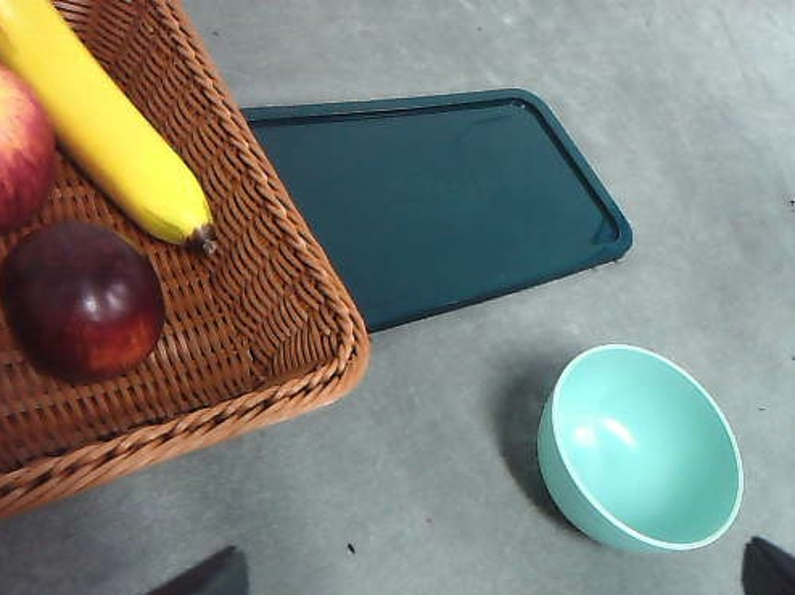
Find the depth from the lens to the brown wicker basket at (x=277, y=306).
The brown wicker basket at (x=277, y=306) sits about 35.4 centimeters away.
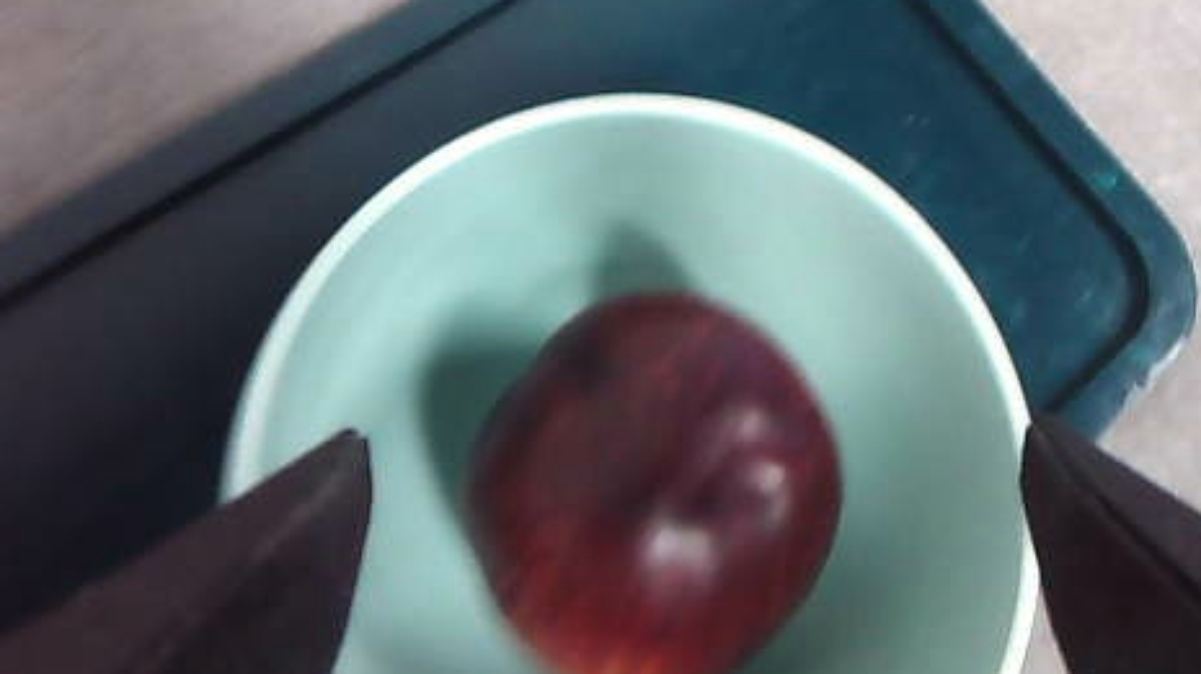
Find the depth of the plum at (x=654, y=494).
The plum at (x=654, y=494) sits about 17.4 centimeters away.
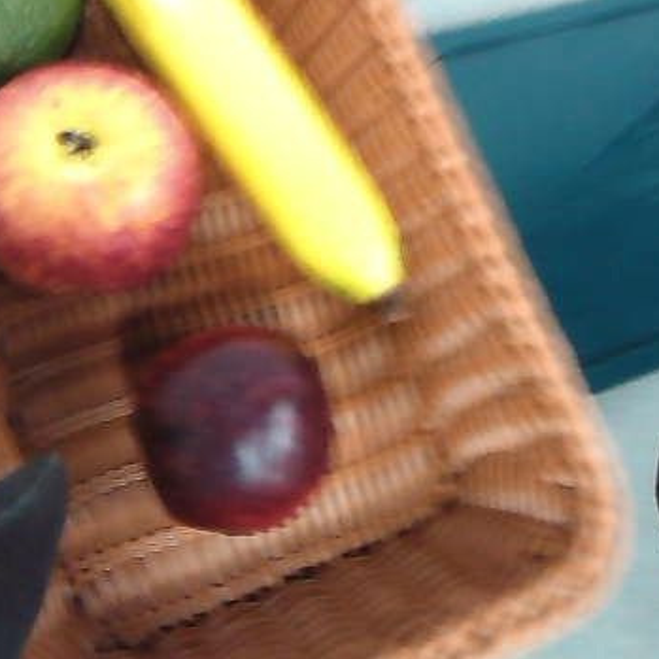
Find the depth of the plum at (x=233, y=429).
The plum at (x=233, y=429) sits about 23.3 centimeters away.
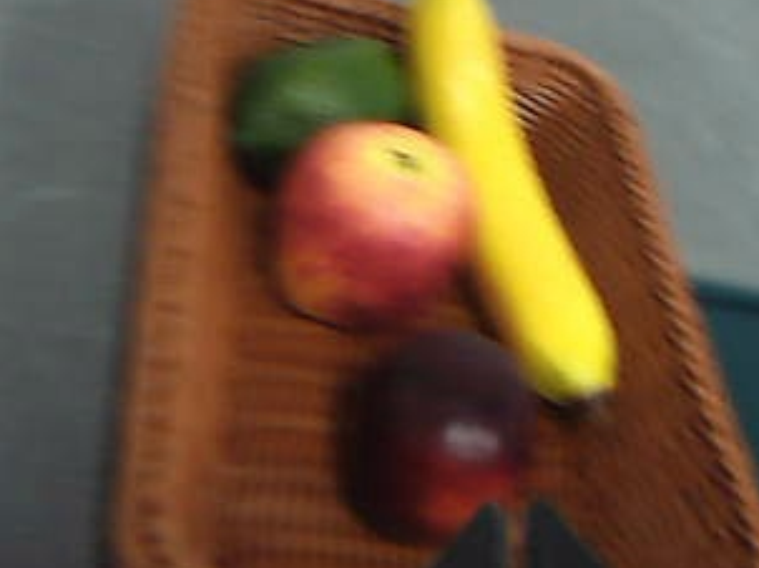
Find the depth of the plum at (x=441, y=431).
The plum at (x=441, y=431) sits about 33.2 centimeters away.
